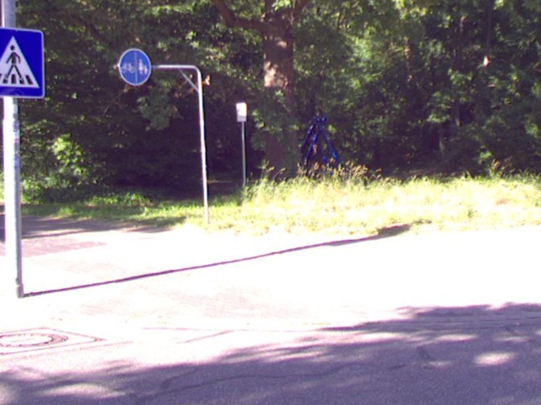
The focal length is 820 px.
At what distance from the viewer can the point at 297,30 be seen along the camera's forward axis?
23.6m

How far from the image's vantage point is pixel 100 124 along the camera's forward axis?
70.9 feet

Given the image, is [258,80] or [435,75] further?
[435,75]

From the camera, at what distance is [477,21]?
120 ft

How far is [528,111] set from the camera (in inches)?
1109

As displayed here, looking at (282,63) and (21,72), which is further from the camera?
(282,63)

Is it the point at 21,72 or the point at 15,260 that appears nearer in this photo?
the point at 21,72

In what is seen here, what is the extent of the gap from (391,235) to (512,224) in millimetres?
2441

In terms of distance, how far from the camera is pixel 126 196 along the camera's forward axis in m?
22.3

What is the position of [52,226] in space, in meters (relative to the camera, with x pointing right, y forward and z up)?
(-4.29, 16.17, -0.46)

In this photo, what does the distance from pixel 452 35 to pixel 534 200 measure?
20.3 m

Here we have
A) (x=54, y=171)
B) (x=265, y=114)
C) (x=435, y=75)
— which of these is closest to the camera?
(x=265, y=114)

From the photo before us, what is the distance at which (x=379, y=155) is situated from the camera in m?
42.9

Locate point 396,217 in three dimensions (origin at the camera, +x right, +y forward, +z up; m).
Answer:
(2.34, 15.47, -0.26)

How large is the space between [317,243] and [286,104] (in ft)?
31.5

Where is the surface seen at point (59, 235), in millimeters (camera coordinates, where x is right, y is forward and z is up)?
(-3805, 14844, -569)

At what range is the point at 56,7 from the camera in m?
19.4

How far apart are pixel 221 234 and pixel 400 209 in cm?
457

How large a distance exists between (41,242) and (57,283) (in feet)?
13.9

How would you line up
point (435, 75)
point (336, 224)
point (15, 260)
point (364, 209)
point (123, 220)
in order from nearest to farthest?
1. point (15, 260)
2. point (336, 224)
3. point (123, 220)
4. point (364, 209)
5. point (435, 75)

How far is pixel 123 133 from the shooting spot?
24.4 m

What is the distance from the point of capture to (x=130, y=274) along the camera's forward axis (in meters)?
10.7

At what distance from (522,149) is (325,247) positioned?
652 inches
